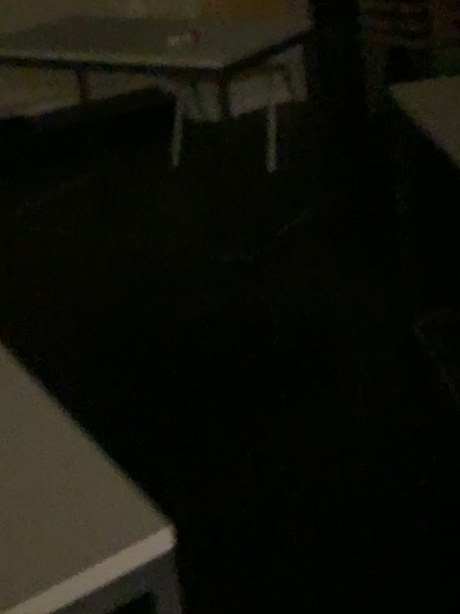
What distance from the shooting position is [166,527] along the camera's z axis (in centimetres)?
105

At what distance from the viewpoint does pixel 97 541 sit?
100 centimetres

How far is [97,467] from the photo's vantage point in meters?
1.11

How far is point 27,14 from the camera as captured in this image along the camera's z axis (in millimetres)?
4641

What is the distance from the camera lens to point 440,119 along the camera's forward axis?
83.7 inches

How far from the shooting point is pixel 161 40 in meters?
3.41
